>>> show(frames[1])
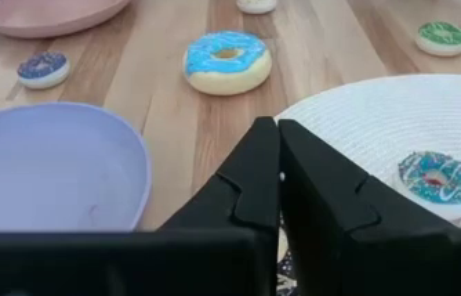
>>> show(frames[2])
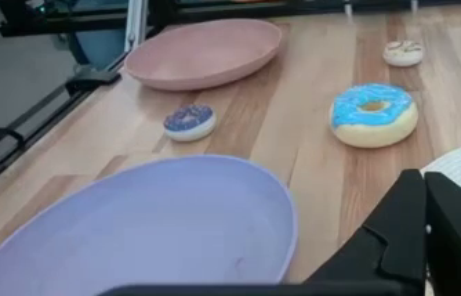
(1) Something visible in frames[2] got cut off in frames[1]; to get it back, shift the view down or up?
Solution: up
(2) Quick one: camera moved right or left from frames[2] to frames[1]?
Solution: right
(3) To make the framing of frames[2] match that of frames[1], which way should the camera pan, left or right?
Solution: right
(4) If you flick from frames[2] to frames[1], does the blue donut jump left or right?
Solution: left
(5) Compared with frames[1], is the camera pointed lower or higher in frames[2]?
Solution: higher
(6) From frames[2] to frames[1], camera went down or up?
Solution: down
